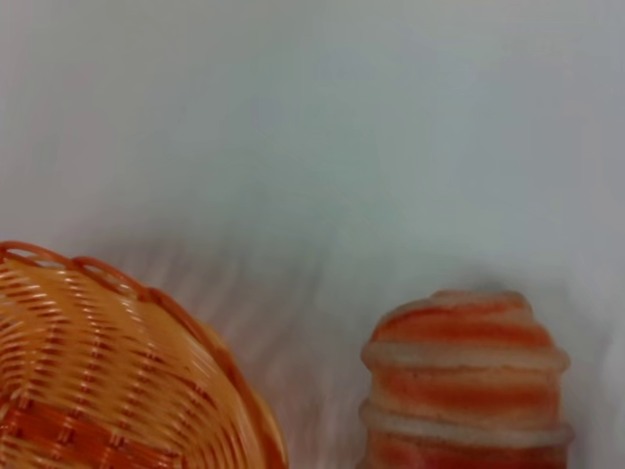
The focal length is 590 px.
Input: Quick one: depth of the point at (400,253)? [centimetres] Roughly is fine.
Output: Its depth is about 23 centimetres.
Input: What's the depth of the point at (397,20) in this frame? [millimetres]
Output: Maybe 251 millimetres.
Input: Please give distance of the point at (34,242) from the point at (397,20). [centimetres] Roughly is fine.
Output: Around 19 centimetres, point to point.
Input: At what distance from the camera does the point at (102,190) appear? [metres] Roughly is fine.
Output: Somewhere near 0.27 metres.
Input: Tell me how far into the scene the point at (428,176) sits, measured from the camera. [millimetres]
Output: Around 236 millimetres.
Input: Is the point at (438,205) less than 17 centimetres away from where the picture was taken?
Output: No.
